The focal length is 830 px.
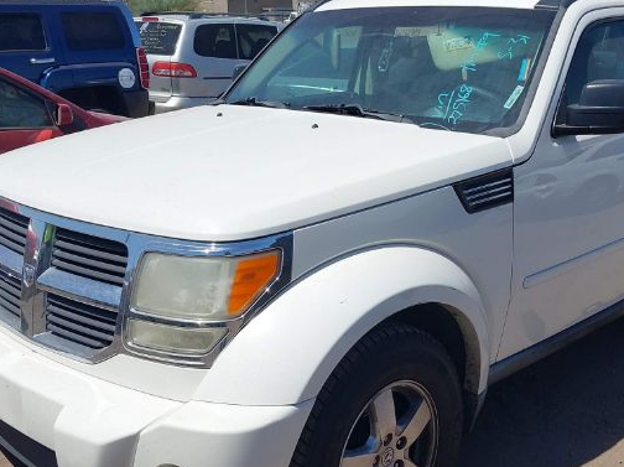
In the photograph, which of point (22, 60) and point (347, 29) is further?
point (22, 60)

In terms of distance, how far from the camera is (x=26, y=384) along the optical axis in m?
2.54

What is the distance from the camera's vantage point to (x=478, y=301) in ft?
9.53

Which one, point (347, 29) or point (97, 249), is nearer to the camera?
point (97, 249)

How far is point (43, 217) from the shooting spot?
106 inches

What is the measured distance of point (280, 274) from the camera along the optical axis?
2366 millimetres

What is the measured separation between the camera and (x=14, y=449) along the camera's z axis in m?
2.75

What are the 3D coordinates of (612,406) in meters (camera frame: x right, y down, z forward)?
(1.49, 0.86, 4.06)

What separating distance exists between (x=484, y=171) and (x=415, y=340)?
2.29 ft

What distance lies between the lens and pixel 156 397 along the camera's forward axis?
7.75ft

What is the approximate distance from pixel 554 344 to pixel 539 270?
431 millimetres

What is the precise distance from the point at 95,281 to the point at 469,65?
5.93ft

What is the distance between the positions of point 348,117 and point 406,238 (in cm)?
94

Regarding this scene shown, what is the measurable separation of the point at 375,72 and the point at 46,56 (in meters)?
6.32

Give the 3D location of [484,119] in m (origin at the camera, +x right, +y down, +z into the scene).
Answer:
(0.68, -0.45, 3.24)

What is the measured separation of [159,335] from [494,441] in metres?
1.94

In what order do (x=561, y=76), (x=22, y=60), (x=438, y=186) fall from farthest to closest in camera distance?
(x=22, y=60) > (x=561, y=76) > (x=438, y=186)

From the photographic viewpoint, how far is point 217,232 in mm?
2318

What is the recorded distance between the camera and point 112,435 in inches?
89.8

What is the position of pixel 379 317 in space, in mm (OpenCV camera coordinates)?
(202, 251, 2471)

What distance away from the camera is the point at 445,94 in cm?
340

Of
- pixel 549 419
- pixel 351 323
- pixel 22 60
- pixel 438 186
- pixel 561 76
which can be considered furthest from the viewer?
pixel 22 60

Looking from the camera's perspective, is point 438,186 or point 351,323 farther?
point 438,186
